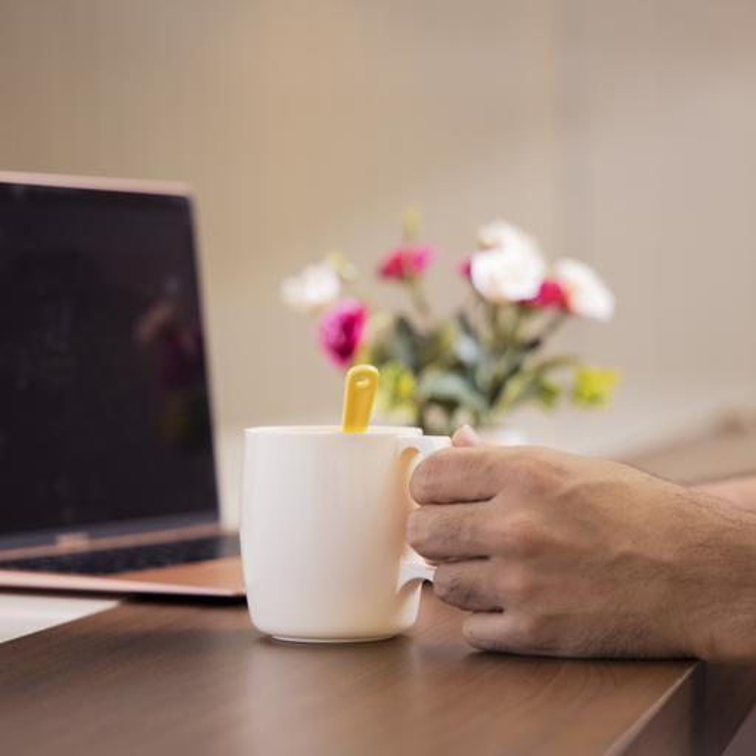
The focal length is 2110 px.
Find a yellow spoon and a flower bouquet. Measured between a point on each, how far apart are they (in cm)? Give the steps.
Yellow spoon: at (359, 397), depth ≈ 95.0 cm
Flower bouquet: at (468, 337), depth ≈ 179.2 cm
Difference in the image plane ≈ 9.6 cm
Depth difference = 179.2 - 95.0 = 84.2 cm
Distance = √(difference in the image plane² + depth difference²) = √(9.6² + 84.2²) = 84.7 cm
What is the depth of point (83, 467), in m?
1.376
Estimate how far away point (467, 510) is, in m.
0.923
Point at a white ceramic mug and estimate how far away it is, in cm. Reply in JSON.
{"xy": [331, 532], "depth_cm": 92.8}
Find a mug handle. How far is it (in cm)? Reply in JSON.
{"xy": [417, 561], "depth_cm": 94.9}
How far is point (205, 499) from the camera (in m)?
1.470
